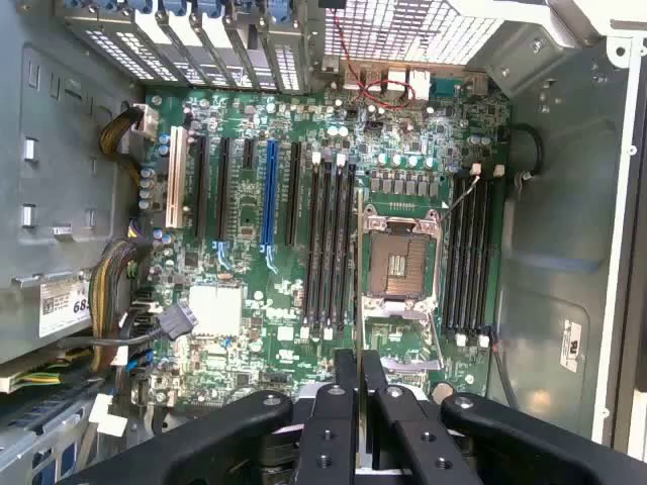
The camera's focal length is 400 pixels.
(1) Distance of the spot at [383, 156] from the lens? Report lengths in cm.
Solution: ~34.5 cm
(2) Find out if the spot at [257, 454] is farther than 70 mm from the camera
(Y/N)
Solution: Y
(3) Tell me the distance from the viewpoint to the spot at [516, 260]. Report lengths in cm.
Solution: ~33.1 cm
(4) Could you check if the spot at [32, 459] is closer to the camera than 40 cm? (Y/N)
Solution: Y
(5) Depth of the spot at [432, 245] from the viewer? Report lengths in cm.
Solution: ~35.2 cm
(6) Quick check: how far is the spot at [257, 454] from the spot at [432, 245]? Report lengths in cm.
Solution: ~28.7 cm
